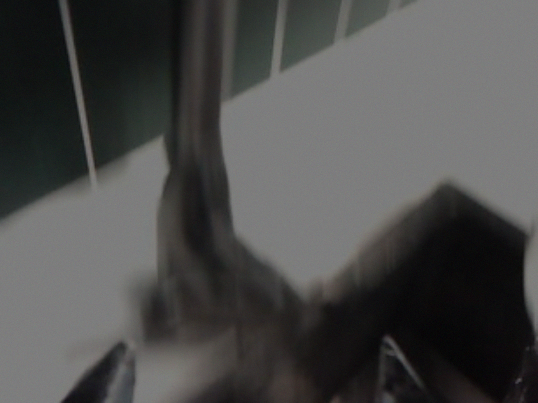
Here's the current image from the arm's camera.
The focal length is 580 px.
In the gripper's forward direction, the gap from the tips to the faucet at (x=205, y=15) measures one hundred fifty-eight millimetres.
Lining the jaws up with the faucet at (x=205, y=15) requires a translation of thirty-four millimetres left and eight millimetres up.
